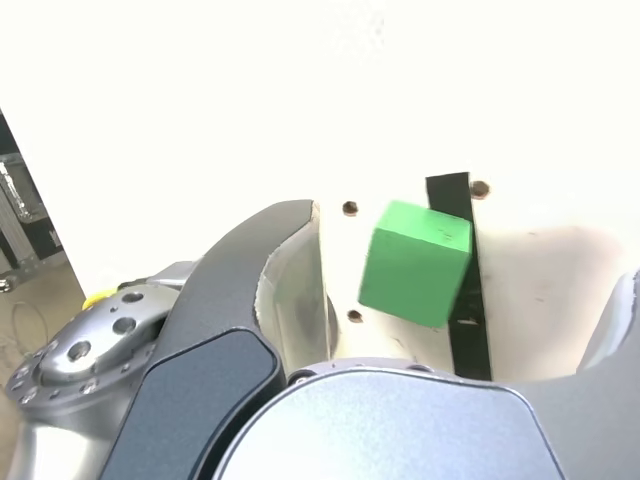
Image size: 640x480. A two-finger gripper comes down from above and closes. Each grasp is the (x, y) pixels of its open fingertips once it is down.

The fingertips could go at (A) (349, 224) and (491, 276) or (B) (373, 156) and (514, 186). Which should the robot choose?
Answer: A

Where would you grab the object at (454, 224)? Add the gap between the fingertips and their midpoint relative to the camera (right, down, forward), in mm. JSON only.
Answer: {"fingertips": [[356, 235], [481, 271]], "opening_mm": 63, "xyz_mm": [50, 6, 194]}

